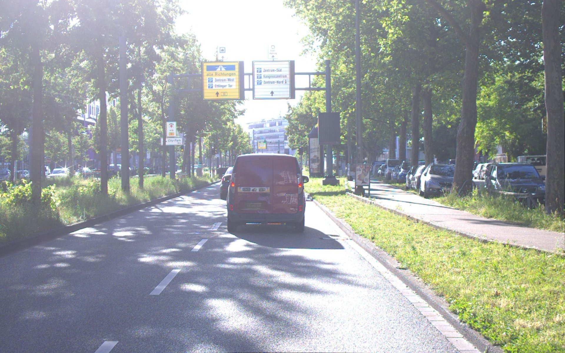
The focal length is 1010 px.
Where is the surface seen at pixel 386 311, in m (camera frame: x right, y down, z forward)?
(1.10, 1.44, 10.54)

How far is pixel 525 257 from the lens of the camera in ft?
45.5

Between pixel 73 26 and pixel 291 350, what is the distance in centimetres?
2944

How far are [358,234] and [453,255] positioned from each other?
703 centimetres

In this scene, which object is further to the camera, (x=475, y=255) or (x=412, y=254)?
(x=412, y=254)

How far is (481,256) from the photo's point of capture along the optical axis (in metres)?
14.4

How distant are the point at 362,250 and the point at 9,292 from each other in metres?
7.91

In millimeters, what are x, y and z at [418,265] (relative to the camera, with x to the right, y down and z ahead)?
(1853, 1236, 13577)

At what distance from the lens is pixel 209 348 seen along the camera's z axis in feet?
27.6

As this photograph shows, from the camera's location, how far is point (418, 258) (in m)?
14.5

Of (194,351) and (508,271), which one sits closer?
(194,351)

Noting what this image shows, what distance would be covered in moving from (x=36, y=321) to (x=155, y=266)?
5.37 meters

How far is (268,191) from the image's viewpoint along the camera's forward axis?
21.7m

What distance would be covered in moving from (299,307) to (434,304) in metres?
1.47

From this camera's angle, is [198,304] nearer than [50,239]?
Yes

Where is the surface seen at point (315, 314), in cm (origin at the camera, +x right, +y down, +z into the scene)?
(35, 143, 1030)

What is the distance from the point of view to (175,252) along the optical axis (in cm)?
1747

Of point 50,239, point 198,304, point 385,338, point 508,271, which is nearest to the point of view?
point 385,338

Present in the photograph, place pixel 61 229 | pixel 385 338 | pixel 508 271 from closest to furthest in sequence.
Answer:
pixel 385 338 < pixel 508 271 < pixel 61 229

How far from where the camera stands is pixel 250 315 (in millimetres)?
10101

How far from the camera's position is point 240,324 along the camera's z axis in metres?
9.78

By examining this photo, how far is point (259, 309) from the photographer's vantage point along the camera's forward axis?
10.7 meters

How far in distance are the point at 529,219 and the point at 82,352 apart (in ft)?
56.4
